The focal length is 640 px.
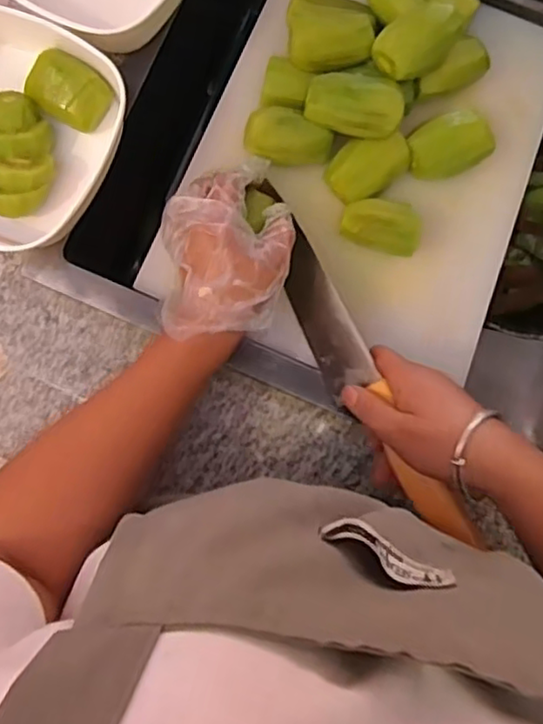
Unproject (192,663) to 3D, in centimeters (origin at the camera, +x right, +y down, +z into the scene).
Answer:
(-2.5, 8.7, 21.8)

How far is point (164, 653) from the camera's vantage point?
22.1 cm

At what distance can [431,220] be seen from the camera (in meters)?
0.537

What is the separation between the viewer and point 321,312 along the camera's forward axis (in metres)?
0.481

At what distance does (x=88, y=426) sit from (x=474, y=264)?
1.075 ft

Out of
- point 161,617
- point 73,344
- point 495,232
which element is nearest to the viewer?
point 161,617

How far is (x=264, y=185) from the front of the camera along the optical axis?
483mm

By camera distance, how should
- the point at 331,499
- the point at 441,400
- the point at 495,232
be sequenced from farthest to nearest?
the point at 495,232, the point at 441,400, the point at 331,499

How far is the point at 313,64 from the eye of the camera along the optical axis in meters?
0.469

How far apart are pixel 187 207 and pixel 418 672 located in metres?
0.304

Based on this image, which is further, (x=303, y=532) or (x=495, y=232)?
(x=495, y=232)

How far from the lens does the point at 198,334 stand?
42.6cm

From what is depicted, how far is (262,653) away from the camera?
22.5cm

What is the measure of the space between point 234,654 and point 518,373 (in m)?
0.612

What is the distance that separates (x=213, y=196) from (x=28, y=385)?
19.9cm

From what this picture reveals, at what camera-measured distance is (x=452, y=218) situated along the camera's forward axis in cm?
53.4

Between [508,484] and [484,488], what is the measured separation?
1.4cm

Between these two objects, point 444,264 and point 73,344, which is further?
point 444,264

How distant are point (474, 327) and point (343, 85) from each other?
0.215 m

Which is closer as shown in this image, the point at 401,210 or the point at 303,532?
the point at 303,532

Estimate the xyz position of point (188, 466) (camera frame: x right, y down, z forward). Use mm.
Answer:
(-63, 70, 493)

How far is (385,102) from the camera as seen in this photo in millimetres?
453

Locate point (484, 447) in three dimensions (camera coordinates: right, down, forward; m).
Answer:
(0.124, 0.044, 0.408)
